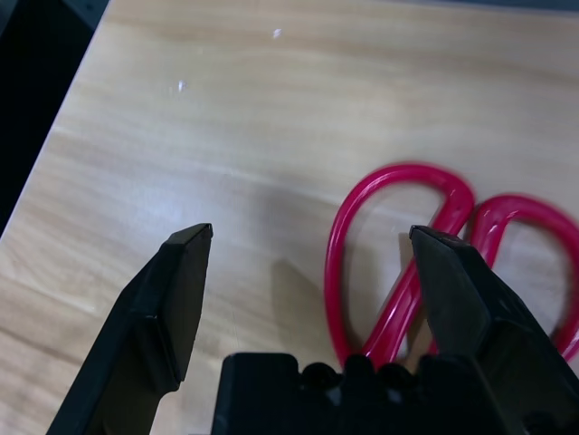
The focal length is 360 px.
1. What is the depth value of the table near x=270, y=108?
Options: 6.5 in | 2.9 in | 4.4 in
6.5 in
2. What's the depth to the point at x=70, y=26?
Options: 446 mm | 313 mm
446 mm
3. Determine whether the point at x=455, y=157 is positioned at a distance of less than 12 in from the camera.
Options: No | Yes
Yes
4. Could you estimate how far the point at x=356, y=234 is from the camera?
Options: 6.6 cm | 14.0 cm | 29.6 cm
14.0 cm
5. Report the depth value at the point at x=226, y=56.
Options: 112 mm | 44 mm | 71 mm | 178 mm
178 mm
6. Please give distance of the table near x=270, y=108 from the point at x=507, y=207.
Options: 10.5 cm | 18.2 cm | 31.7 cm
10.5 cm
